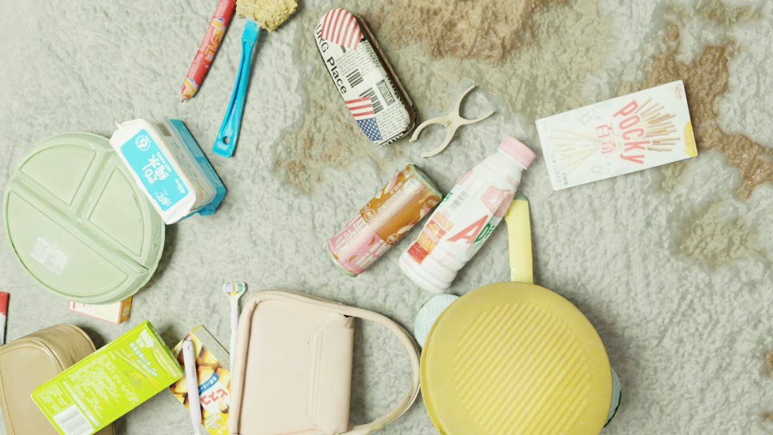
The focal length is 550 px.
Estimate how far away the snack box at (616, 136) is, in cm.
62.0
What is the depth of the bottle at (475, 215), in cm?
64.2
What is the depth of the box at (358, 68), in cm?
63.0
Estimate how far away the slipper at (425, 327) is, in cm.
65.2
